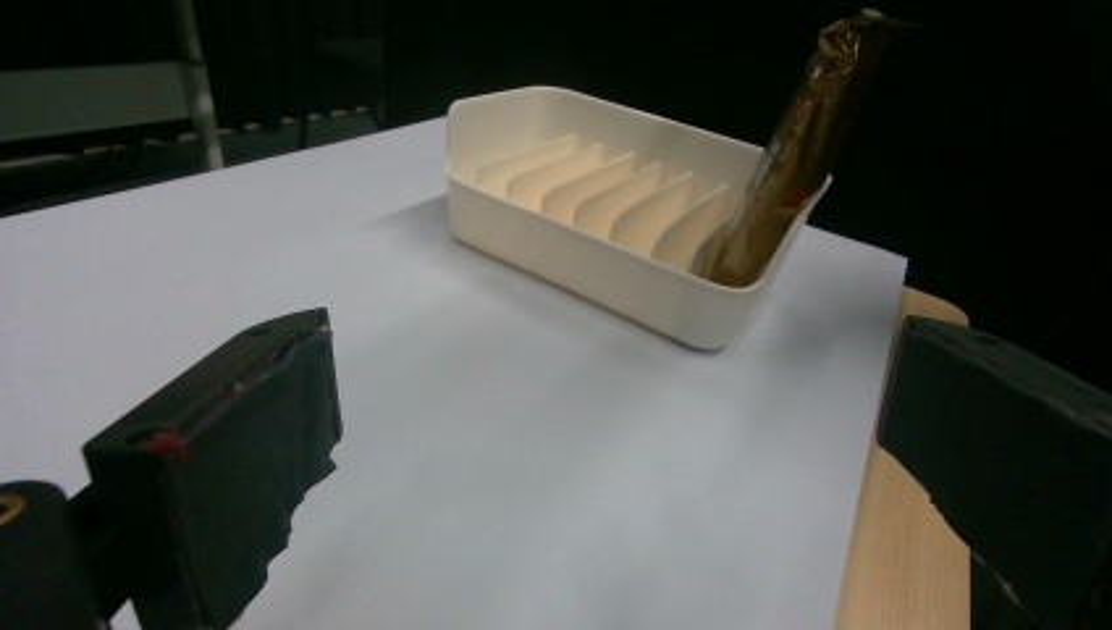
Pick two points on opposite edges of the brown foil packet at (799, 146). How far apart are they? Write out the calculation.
Real size ≈ 3.3 cm
Opposite edges: (775, 133), (832, 165)
Size in the image = √((832 - 775)² + (165 - 133)²) = 65 px
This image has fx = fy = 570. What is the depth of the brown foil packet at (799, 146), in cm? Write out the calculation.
Distance = focal length × real size / size in the image = 570 × 3.3 / 65 = 28.9 cm
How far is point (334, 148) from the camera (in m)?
0.530
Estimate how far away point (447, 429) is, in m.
0.261
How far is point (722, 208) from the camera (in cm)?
39.7
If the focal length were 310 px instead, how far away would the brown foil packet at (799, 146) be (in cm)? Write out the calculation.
Distance = focal length × real size / size in the image = 310 × 3.3 / 65 = 15.7 cm
